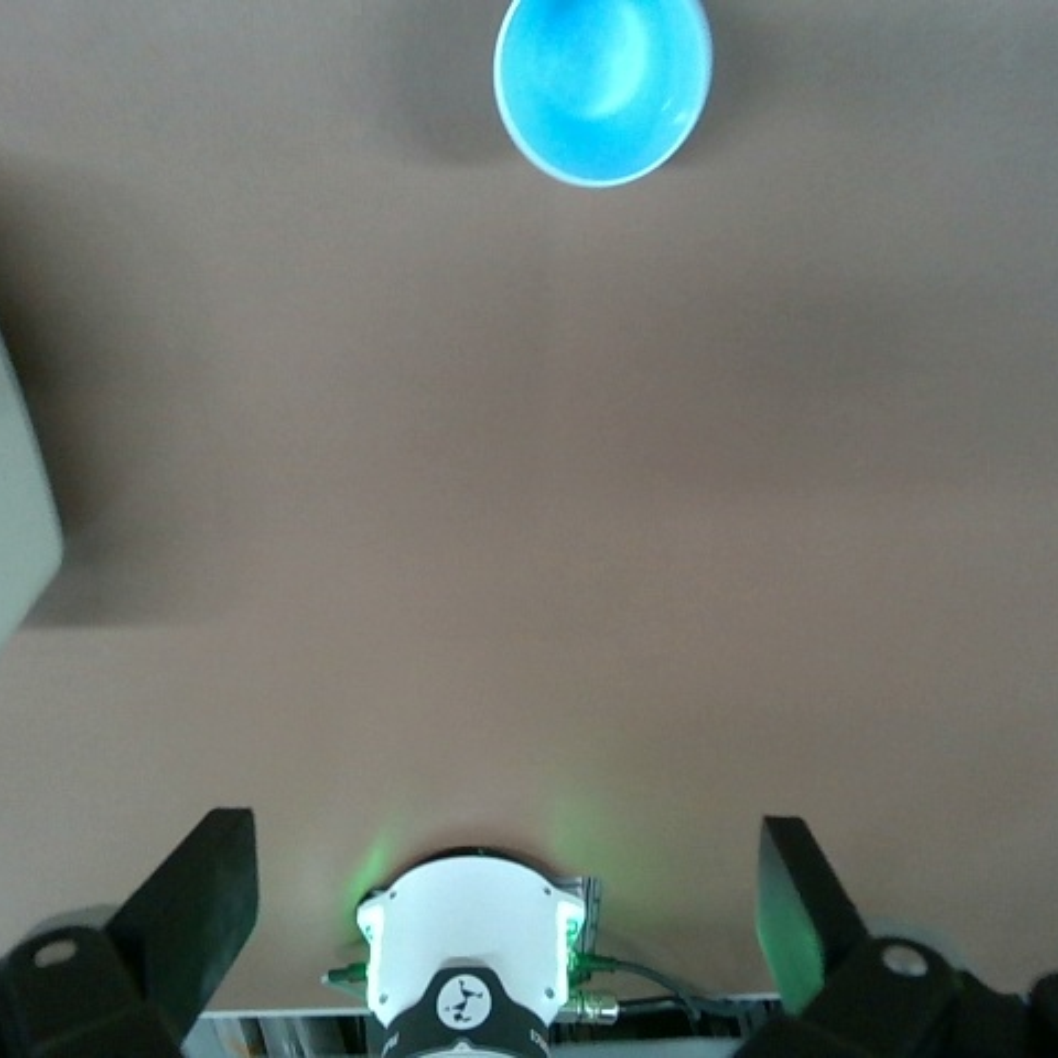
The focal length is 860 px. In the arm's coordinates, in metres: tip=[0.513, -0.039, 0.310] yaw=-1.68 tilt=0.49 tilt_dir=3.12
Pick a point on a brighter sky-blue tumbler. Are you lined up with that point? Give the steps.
Brighter sky-blue tumbler: at (600, 84)
Going straight down, the gripper lands at: (509, 318)
Offset right in the picture ≈ 0.044 m
Offset up in the picture ≈ 0.107 m
Picture right, in the arm's axes = (cos(yaw), sin(yaw)) = (cos(-1.68), sin(-1.68)) = (-0.109, -0.994)
Picture up, in the arm's axes = (-sin(yaw), cos(yaw)) = (0.994, -0.109)
Move = offset right * picture right + offset up * picture up = 0.044 * (-0.109, -0.994) + 0.107 * (0.994, -0.109) = (0.102, -0.055) m
Goal = tip + move = (0.513, -0.039) + (0.102, -0.055) = (0.615, -0.094) m
Distance to move = sqrt(0.102^2 + (-0.055)^2) = 0.116 m
Lined up (within 0.02 m)? 0.116 >= 0.02, so no
